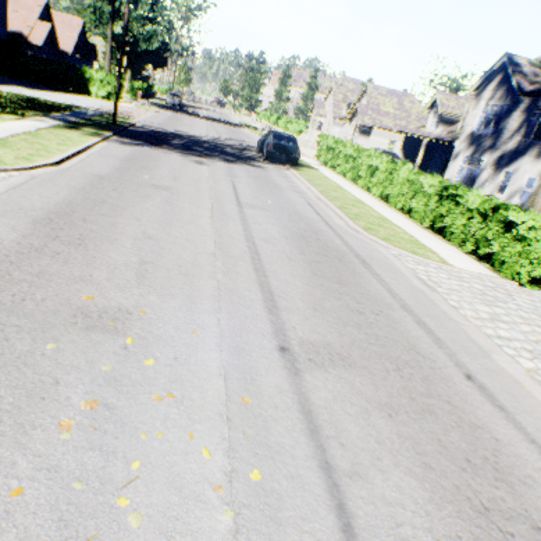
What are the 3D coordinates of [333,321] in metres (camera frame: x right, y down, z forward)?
(0.94, 0.79, 6.94)

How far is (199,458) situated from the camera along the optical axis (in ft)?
12.2

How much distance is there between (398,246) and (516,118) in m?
20.8

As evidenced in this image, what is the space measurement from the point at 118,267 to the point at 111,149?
450 inches

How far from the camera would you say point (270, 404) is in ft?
15.2

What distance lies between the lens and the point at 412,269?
1093cm

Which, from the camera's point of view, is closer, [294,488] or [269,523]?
[269,523]

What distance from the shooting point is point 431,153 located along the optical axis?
41.3 metres

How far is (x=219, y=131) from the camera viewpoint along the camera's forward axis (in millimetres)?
36482

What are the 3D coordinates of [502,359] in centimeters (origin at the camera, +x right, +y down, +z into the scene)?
(360, 138, 720)

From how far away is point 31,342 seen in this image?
4.52 m

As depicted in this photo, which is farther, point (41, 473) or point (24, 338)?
point (24, 338)

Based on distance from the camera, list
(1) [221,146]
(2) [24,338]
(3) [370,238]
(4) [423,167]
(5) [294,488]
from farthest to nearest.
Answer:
(4) [423,167] > (1) [221,146] > (3) [370,238] > (2) [24,338] > (5) [294,488]

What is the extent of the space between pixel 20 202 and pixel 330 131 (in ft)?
197

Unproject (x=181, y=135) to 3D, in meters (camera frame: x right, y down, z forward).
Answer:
(-5.51, -8.27, 26.82)

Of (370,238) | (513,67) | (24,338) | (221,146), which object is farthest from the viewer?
(513,67)

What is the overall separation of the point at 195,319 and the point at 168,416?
1978 mm

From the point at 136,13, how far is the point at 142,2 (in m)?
1.99

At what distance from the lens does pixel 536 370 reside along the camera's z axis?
7081 millimetres

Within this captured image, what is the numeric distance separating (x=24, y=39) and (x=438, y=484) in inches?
1930

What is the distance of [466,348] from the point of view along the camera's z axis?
7.27m

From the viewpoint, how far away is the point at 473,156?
31095 mm

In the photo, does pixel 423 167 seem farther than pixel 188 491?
Yes
